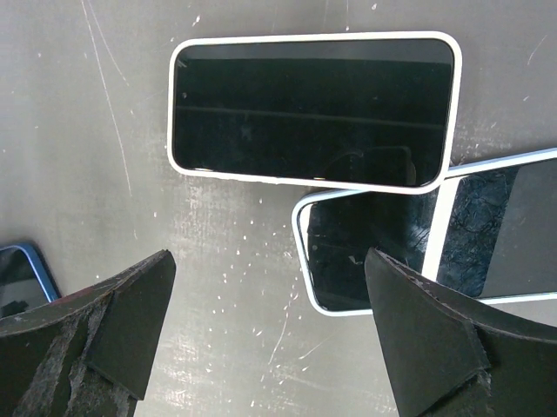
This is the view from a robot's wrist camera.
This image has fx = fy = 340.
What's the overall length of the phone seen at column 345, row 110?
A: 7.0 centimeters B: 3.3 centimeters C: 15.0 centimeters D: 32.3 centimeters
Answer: C
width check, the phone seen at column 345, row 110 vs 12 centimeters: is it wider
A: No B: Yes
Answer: A
